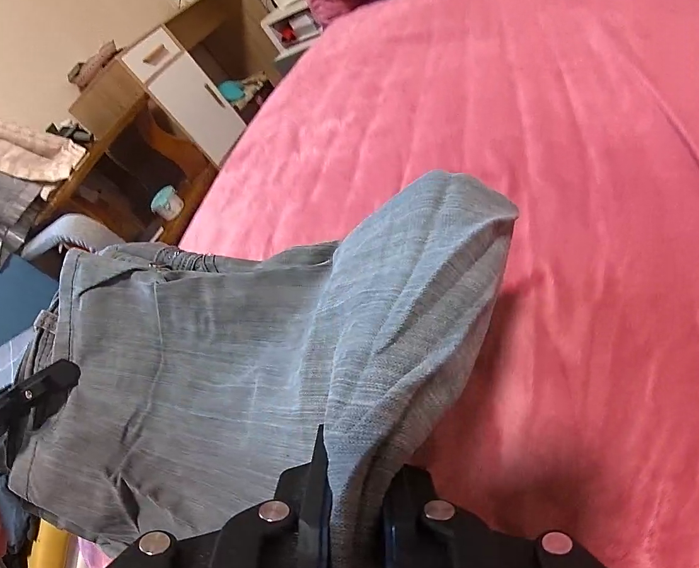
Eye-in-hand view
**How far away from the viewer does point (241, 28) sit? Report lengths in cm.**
Roughly 178.0cm.

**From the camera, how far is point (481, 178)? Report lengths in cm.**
About 28.2cm.

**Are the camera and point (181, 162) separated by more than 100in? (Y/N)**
N

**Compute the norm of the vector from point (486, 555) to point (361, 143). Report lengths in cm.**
Approximately 37.9cm.

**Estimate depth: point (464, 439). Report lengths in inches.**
I'd estimate 7.0in.

